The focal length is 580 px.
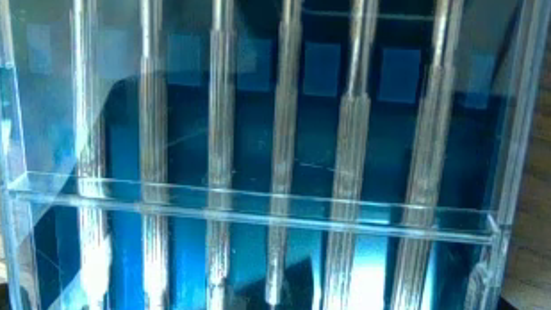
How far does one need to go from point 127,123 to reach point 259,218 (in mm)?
20

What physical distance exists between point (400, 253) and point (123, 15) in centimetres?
4.4

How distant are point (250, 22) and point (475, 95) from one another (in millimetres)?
27

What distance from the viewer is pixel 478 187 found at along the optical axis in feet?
0.231

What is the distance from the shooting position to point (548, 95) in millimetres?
86

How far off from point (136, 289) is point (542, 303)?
0.067 meters

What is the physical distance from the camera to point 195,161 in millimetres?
72

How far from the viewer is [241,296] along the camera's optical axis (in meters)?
0.076

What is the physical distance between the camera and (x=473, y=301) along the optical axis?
73 mm

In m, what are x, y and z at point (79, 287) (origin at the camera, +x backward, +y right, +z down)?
(-0.076, -0.026, 0.017)

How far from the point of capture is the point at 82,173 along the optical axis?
0.073m

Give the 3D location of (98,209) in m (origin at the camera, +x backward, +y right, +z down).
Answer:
(-0.074, -0.023, 0.007)

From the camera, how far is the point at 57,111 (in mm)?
72

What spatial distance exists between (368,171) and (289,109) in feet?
0.040

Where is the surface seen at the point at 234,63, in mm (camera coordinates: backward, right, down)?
(-68, -5, -11)

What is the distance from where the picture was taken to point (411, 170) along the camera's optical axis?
7.0 cm

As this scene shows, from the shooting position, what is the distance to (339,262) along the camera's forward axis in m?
0.074

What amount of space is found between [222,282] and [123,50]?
0.104 feet
